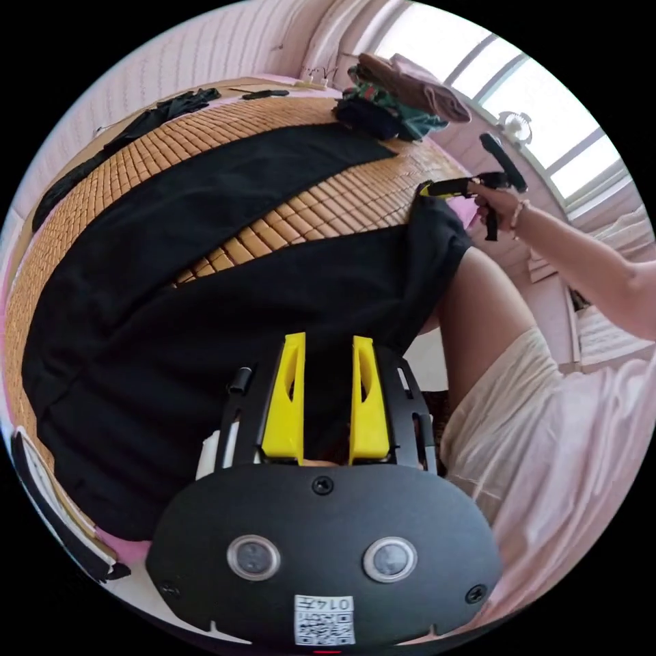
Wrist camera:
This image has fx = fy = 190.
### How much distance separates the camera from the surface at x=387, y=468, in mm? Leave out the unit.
49

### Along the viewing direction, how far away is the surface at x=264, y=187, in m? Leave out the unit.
0.222

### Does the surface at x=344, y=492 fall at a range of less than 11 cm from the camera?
Yes

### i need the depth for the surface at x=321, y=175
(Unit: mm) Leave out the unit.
264

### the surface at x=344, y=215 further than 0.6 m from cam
No

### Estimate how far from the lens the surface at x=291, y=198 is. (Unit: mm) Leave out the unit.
237

